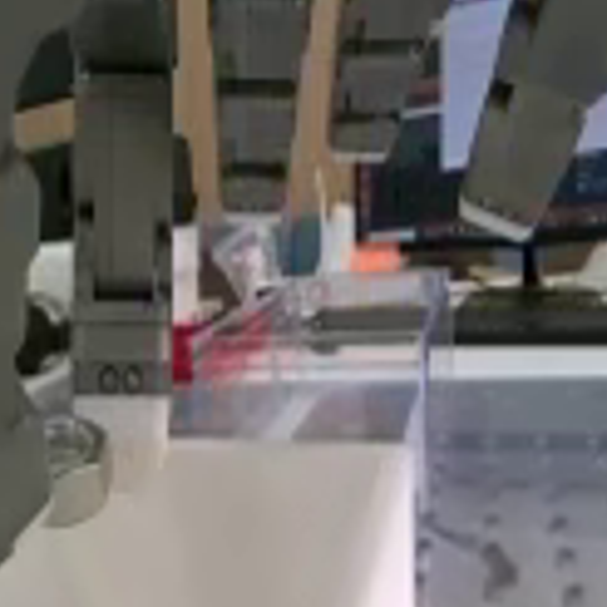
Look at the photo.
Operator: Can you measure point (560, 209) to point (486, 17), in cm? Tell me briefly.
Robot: Point (486, 17) lies at a distance from point (560, 209) of about 25 centimetres.
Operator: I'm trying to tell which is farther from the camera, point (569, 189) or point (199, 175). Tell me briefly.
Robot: Comparing how far point (569, 189) and point (199, 175) are from the camera, the farther is point (199, 175).
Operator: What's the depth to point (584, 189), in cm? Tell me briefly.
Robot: The range from the camera to point (584, 189) is 105 centimetres.
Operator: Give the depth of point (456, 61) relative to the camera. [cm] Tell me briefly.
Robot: Looking through the camera, point (456, 61) is about 112 centimetres away.
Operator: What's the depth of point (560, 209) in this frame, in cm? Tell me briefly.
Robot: The range from the camera to point (560, 209) is 106 centimetres.
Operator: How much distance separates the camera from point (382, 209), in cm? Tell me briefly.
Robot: From the viewpoint of this photo, point (382, 209) is 115 centimetres away.
